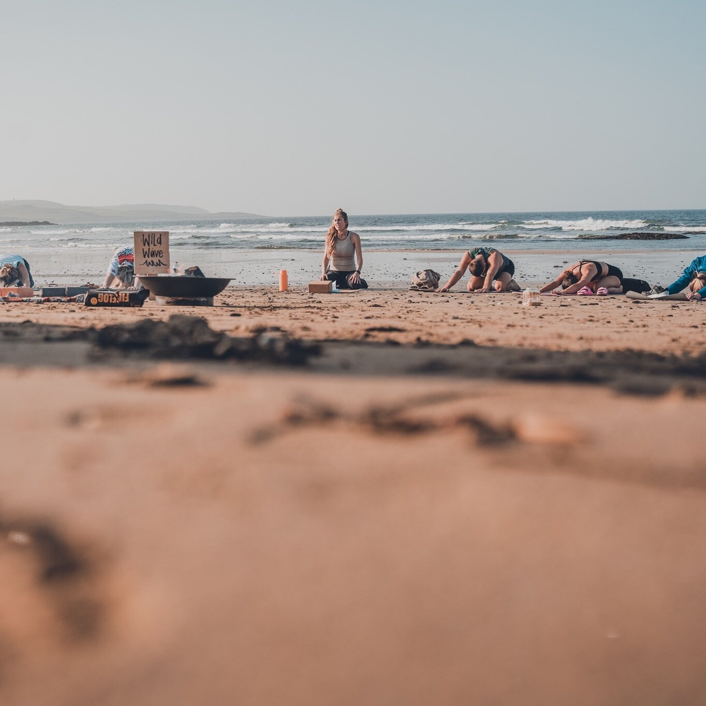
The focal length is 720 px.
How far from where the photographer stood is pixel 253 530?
1704 mm

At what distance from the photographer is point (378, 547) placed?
163cm

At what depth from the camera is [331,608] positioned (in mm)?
1449

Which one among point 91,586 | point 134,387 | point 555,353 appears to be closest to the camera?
point 91,586

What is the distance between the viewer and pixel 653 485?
185cm

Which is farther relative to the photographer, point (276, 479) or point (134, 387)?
point (134, 387)

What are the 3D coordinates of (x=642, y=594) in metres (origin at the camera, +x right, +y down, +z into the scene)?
(0.59, 0.50, 1.47)

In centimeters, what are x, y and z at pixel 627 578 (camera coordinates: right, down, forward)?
(58, 48, 151)

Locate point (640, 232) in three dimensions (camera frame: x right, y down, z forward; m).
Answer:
(14.52, -6.10, 36.25)

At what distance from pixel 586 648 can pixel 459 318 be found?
5.07 meters

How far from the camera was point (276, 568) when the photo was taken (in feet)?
5.15

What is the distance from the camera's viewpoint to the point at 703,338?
15.9 feet

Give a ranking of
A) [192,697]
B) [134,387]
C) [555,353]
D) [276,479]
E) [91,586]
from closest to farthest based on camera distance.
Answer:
[192,697] < [91,586] < [276,479] < [134,387] < [555,353]

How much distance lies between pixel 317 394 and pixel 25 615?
1337 mm

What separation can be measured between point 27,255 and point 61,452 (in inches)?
903

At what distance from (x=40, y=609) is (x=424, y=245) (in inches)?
1010

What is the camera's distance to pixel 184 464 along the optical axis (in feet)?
6.69

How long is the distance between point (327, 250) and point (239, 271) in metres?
4.37

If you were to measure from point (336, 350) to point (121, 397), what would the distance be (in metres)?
1.37

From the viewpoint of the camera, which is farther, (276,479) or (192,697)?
(276,479)

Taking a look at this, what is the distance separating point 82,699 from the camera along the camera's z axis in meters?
1.27

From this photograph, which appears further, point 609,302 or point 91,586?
point 609,302

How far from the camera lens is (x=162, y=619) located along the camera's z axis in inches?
56.9
